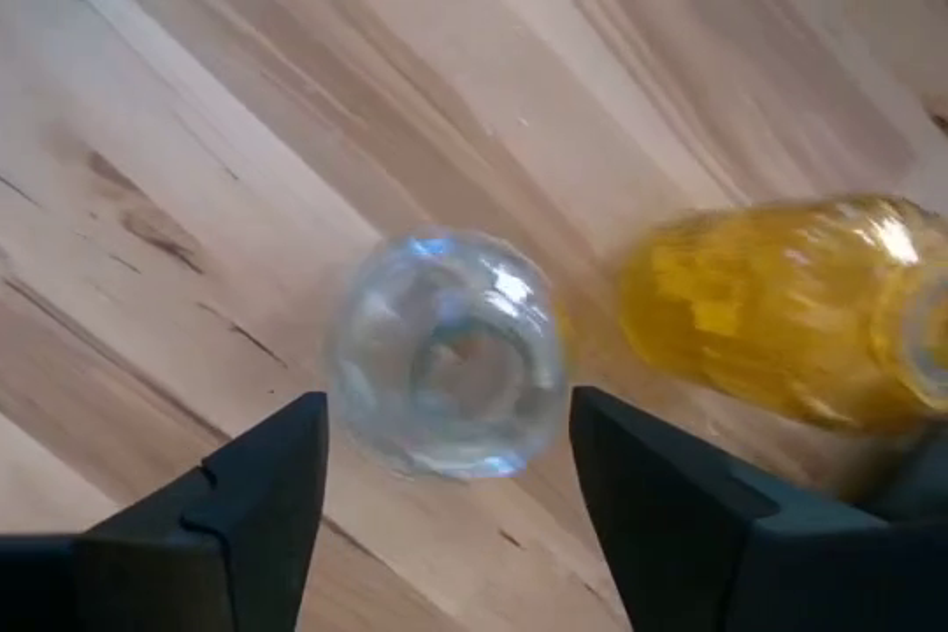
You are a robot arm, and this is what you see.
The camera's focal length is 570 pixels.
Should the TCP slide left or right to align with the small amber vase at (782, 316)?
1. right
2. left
1. right
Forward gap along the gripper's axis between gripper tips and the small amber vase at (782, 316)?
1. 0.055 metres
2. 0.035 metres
2. 0.035 metres
